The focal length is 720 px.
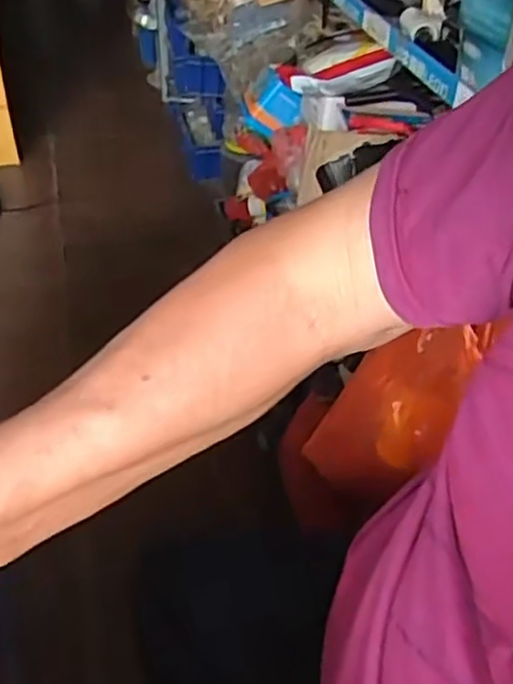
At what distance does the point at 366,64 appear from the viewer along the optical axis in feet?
2.991

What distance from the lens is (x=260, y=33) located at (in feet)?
4.619

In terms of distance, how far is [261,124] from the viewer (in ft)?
4.275

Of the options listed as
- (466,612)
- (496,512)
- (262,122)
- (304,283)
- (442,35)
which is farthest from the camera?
(262,122)

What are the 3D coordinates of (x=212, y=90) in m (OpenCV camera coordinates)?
(-0.125, -0.718, 2.023)

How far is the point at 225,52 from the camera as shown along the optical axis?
4.808 feet

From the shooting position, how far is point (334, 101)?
1.017m

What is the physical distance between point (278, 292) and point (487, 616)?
0.170 m

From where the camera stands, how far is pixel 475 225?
11.38 inches

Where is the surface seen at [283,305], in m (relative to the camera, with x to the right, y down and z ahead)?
(0.013, -0.018, 0.359)

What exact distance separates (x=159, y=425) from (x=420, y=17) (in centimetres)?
66.3

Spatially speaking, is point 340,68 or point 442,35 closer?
point 442,35

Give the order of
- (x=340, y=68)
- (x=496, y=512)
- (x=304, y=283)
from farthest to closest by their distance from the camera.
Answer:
(x=340, y=68)
(x=304, y=283)
(x=496, y=512)

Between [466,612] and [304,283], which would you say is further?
[304,283]

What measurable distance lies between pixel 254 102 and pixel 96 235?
0.823 metres

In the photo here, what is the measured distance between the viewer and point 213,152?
7.174 feet

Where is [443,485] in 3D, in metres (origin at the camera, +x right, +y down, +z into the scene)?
(0.084, 0.063, 0.324)

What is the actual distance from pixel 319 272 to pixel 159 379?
9.3 cm

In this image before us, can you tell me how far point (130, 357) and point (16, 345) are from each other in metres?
1.344

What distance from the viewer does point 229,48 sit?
144.5 cm

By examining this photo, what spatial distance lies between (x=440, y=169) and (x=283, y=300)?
0.101 meters

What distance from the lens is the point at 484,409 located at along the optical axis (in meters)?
0.290

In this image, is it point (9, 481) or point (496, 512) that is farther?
point (9, 481)
